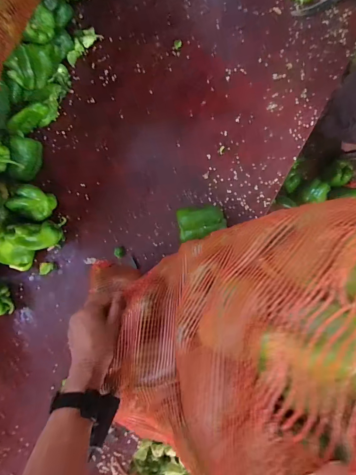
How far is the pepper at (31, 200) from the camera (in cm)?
71.0
